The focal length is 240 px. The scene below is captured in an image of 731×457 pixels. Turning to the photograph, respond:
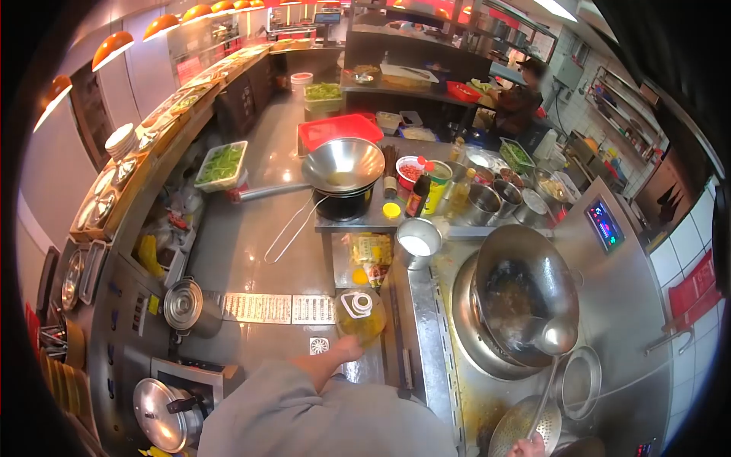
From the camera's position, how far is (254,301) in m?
1.449

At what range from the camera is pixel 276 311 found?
1.426m

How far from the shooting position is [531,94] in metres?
1.328

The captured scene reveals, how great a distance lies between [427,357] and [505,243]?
412 millimetres

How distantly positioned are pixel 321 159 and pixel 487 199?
678 millimetres

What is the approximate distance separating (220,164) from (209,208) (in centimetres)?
52.7

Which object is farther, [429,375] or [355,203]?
[355,203]

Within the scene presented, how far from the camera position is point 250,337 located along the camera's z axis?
127.6 centimetres

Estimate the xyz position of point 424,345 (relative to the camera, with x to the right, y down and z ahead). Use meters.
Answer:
(0.137, 0.294, 0.598)

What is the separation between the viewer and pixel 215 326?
4.198 ft

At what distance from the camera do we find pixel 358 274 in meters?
1.411

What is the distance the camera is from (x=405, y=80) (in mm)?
1551

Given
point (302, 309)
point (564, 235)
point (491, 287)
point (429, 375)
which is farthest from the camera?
point (302, 309)

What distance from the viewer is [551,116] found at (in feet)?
8.636

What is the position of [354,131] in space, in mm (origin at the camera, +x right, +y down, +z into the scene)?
(-98, -519, 1049)

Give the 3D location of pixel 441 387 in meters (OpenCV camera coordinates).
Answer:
(0.182, 0.405, 0.533)

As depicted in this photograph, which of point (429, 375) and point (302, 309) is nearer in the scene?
point (429, 375)

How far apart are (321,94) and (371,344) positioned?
6.888 feet

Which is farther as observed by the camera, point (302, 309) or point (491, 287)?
point (302, 309)

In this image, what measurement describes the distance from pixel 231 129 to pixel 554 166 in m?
4.186

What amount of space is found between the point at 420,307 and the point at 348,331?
0.699 metres

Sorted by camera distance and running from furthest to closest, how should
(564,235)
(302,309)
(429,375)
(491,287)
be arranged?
1. (302,309)
2. (564,235)
3. (491,287)
4. (429,375)

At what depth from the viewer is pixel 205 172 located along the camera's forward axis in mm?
1574
